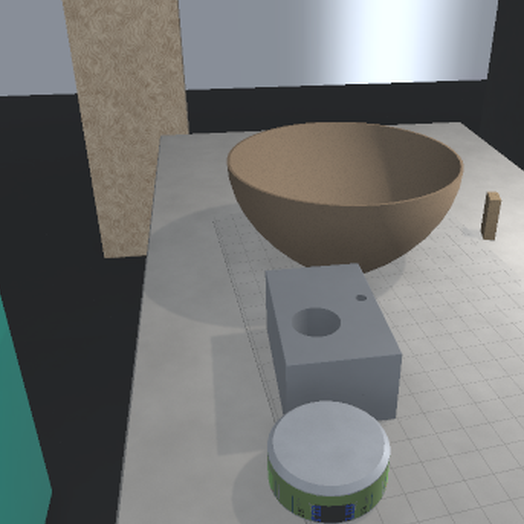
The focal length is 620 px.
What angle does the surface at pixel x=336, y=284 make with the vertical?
90°
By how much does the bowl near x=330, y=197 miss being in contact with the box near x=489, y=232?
73 millimetres
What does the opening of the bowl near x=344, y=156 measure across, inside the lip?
249 millimetres
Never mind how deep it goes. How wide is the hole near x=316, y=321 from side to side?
40 millimetres
